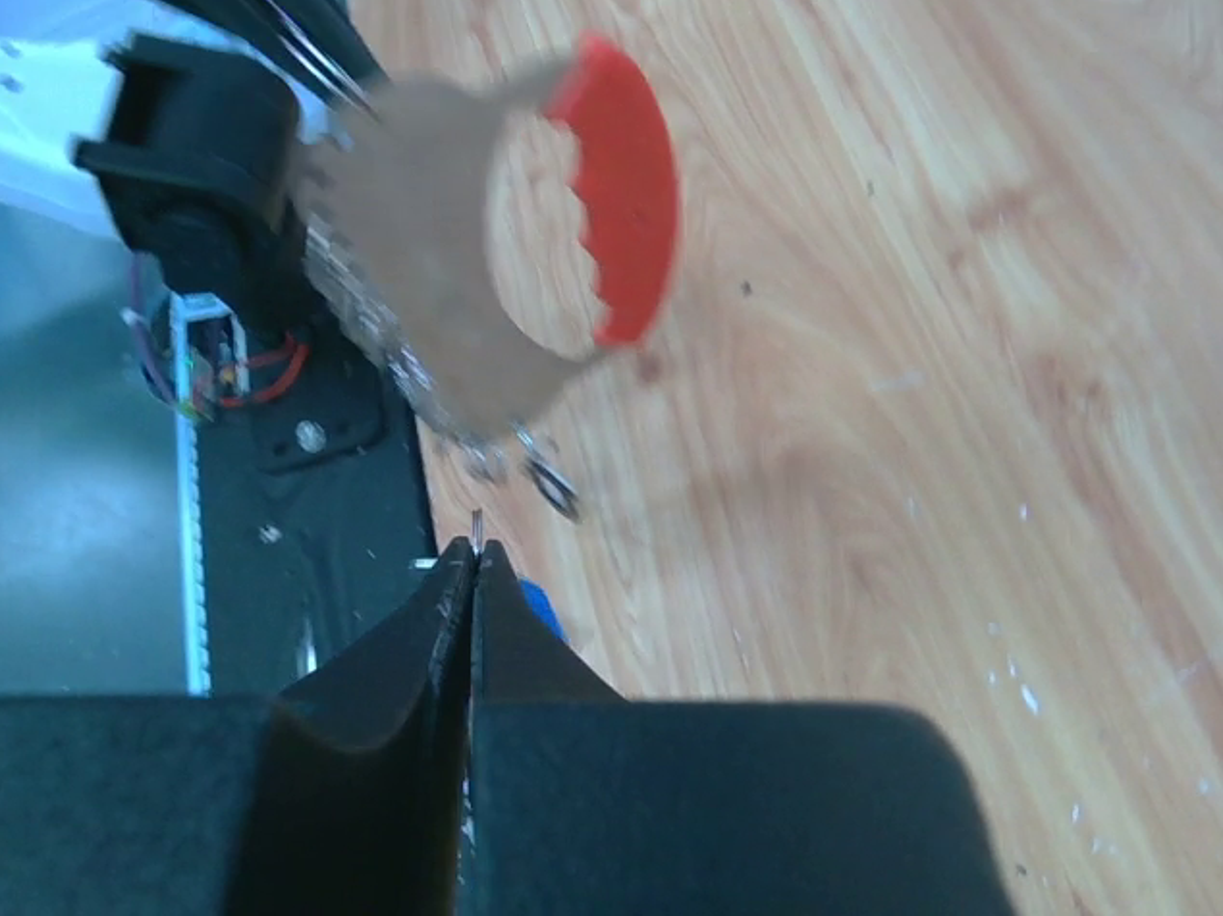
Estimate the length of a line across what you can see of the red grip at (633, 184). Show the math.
Actual size ≈ 2.6 cm
Edge pixels: (579, 197), (675, 175)
Size in the image = √((675 - 579)² + (197 - 175)²) = 98 px
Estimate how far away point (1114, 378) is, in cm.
32.6
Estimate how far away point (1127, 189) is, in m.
0.350
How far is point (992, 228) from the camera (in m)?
0.361
